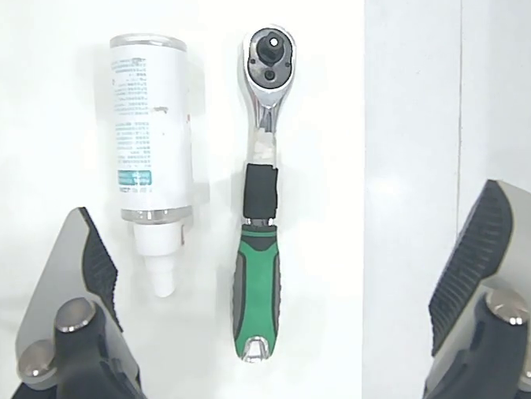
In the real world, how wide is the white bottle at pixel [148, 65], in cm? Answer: I'd say 3.8 centimeters.
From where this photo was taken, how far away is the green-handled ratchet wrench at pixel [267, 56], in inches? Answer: 8.9 inches from the camera.
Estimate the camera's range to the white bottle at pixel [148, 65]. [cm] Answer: It's 19.3 centimeters away.
